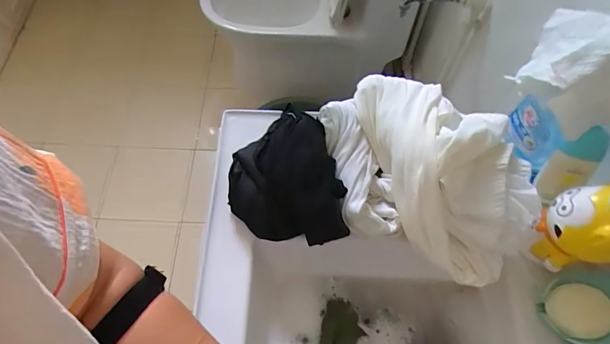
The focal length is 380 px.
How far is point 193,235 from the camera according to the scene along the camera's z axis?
1299mm

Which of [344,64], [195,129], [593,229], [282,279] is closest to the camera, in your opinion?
[593,229]

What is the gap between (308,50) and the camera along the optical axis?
1.25 meters

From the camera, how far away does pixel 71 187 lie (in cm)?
27.1

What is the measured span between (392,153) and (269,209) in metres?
0.17

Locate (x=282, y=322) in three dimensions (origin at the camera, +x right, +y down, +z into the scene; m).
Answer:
(-0.031, 0.201, 0.509)

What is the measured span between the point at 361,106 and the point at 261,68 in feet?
3.03

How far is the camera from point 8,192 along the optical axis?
199 millimetres

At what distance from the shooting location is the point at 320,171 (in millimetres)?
469

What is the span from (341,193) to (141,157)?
3.970ft

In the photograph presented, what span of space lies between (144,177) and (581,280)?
1.42 metres

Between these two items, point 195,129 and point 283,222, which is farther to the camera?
point 195,129

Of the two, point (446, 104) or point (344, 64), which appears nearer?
point (446, 104)

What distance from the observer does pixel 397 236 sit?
472mm

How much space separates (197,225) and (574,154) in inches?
42.95

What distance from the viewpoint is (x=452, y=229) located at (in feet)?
1.44

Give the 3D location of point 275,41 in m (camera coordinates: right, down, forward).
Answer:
(-0.091, -0.401, 1.198)

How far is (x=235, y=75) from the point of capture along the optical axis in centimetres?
145.8

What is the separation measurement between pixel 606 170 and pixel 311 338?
1.341 feet

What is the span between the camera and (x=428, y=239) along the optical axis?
1.491 feet

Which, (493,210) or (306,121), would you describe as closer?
(493,210)

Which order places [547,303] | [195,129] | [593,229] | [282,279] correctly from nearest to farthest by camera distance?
[593,229] → [547,303] → [282,279] → [195,129]

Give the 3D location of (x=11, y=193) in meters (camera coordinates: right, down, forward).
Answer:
(-0.158, 0.011, 0.202)
